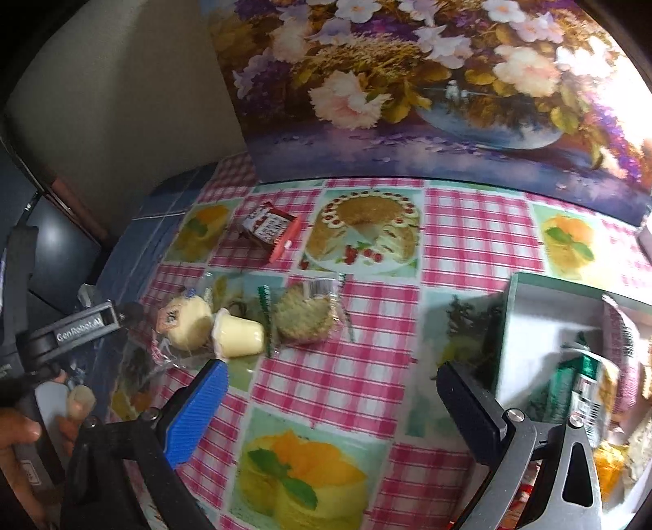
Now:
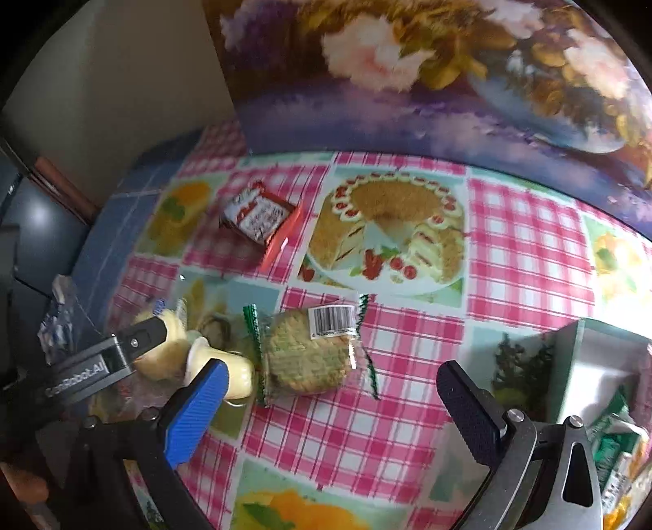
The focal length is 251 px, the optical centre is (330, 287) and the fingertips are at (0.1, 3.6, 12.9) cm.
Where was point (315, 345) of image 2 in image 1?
[307, 305]
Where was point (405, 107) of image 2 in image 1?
[373, 140]
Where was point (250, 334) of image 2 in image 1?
[262, 307]
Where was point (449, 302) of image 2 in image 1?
[407, 275]
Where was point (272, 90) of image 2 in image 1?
[274, 132]
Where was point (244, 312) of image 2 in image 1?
[258, 291]
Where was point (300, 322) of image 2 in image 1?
[297, 291]
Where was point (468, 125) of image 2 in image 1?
[421, 147]
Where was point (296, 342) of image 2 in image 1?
[294, 304]
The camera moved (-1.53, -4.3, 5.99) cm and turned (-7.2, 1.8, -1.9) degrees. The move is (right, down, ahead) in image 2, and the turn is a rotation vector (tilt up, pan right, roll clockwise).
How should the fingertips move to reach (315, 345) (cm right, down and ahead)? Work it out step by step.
In image 1: (307, 305)
Lens distortion: small
With the camera's turn undone = (307, 305) rotated by (7.2, -1.8, 1.9) degrees = (299, 273)
Parallax in y = 273 - 345 = -72 px
Pixels from centre = 273 - 287 = -14 px
Depth = (focal length * move down - pixels from centre * move ahead) / parallax = (251 * (-4.3) - (-14) * 5.99) / (-72) = (-1079.3 - (-83.86)) / (-72) = -995.44 / (-72) = 13.8 cm
Right of the camera = (x - centre x) * depth / focal length = (315 - 330) * 13.8 / 251 = -0.8 cm
Down from the camera = (y - centre y) * depth / focal length = (345 - 287) * 13.8 / 251 = 3.2 cm
From the fingertips = (right, down, depth) - fingertips = (-0.8, 3.2, 13.8) - (0.1, 3.6, 12.9) = (-0.9, -0.4, 0.9) cm
Would the fingertips close on that exact spot? maybe
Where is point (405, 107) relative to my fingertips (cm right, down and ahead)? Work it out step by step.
In image 1: (373, 140)
Lens distortion: too large to triangulate
Depth by eye ~ 16.0 cm
Right of the camera ~ 6.1 cm
Down from the camera ~ -14.7 cm
From the fingertips = (right, down, depth) - fingertips = (6.1, -14.7, 16.0) - (0.1, 3.6, 12.9) = (6.0, -18.3, 3.1) cm
Would the fingertips close on that exact spot? no
